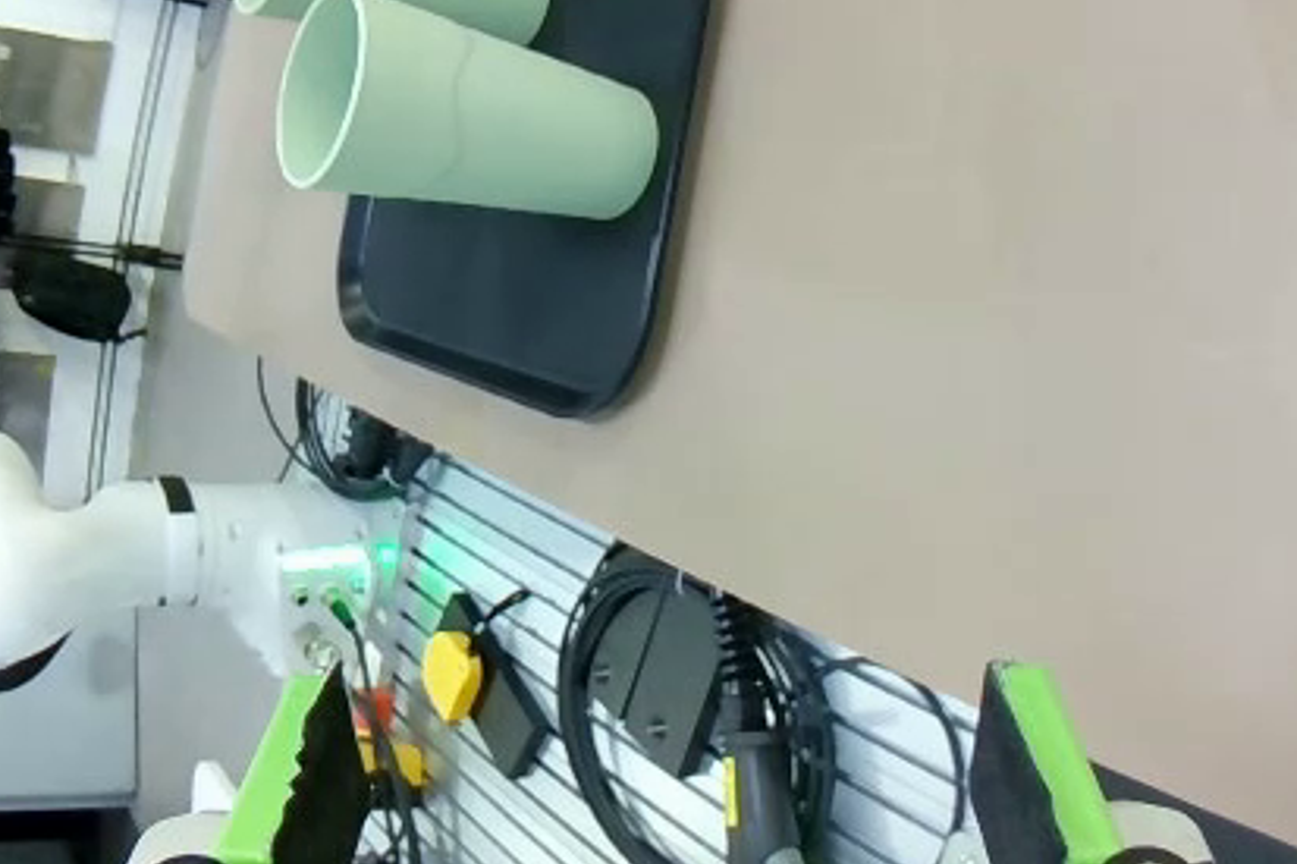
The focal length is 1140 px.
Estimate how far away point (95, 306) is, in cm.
384.0
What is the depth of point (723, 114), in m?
0.497
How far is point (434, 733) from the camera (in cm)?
92.1
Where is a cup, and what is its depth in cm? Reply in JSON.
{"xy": [400, 105], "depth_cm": 43.1}
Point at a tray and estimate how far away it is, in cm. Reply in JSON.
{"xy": [526, 309], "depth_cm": 60.4}
